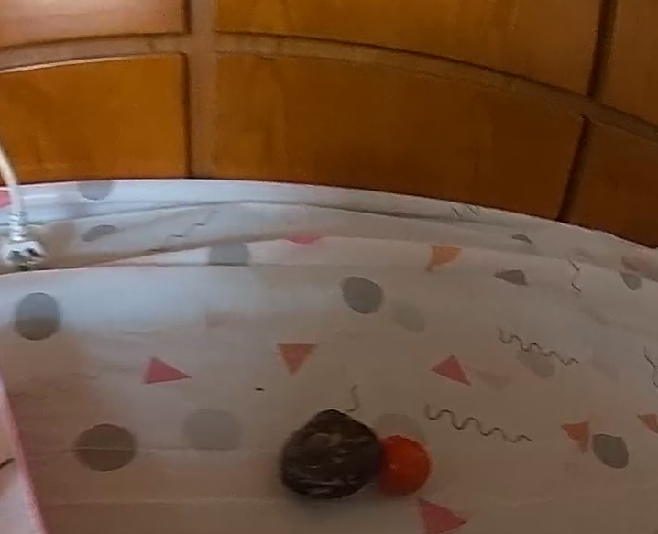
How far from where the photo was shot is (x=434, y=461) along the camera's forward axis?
289 millimetres

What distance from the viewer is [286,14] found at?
1.489 feet

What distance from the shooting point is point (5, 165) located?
13.86 inches

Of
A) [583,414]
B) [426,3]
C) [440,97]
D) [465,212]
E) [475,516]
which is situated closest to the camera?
[475,516]

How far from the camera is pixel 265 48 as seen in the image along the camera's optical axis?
18.69 inches

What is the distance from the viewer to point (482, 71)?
511 millimetres

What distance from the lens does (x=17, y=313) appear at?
12.31 inches

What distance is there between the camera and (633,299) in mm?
480

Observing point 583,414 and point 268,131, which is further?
point 268,131

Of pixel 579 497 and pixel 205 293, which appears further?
pixel 205 293

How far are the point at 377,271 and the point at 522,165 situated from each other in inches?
9.77

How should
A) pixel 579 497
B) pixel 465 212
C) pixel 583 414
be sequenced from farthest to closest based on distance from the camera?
pixel 465 212, pixel 583 414, pixel 579 497

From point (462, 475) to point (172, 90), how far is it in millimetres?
380

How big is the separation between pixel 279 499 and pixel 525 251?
1.266 ft

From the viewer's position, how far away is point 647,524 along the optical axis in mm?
279

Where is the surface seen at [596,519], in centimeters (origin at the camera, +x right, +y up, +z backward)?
(16.1, -12.5, -27.4)

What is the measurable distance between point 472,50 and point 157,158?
1.017 feet

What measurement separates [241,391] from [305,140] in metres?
0.281

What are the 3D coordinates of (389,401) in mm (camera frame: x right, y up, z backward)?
(37, -77, -327)

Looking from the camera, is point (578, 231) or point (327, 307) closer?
point (327, 307)

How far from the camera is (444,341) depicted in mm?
393

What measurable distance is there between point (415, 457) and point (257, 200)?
0.301 metres

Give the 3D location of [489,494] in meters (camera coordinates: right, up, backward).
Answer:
(0.090, -0.112, -0.275)
